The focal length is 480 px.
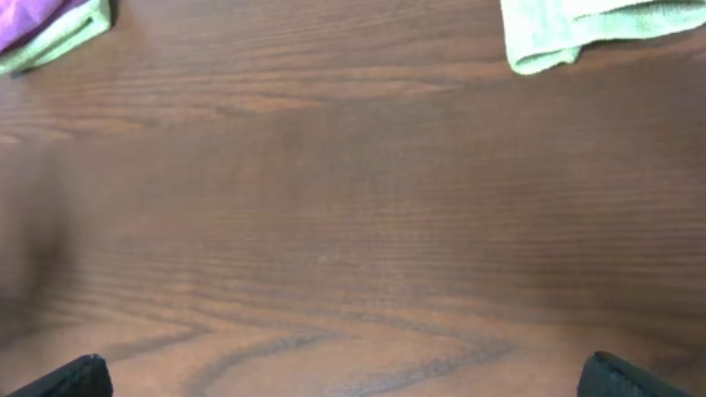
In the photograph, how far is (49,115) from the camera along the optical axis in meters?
0.505

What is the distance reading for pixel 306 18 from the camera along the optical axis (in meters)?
0.436

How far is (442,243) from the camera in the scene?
29.9cm

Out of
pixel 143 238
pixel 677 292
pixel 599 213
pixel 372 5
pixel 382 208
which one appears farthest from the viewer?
pixel 372 5

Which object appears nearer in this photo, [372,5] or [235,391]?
[235,391]

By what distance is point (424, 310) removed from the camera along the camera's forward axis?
0.929 ft

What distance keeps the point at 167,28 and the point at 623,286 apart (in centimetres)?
47.5

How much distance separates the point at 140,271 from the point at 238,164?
11.3 cm

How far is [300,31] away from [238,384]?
0.297 meters

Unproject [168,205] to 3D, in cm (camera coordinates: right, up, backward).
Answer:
(-15.0, -0.6, -38.8)

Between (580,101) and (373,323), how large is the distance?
191 mm

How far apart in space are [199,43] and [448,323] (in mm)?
361

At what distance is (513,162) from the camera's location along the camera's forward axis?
0.308 m

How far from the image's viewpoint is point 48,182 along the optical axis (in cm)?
45.6

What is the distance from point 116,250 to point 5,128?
0.879 ft

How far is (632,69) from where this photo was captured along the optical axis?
0.311 m

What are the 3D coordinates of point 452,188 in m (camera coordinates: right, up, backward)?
(0.064, 0.006, -0.314)

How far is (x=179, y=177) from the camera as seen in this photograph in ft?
1.311

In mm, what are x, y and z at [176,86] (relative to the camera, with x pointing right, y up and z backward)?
(-168, 105, -455)

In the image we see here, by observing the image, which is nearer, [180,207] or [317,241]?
[317,241]

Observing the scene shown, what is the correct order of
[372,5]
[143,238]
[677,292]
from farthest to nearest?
[372,5] → [143,238] → [677,292]

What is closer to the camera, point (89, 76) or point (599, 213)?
point (599, 213)

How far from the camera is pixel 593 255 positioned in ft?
0.877
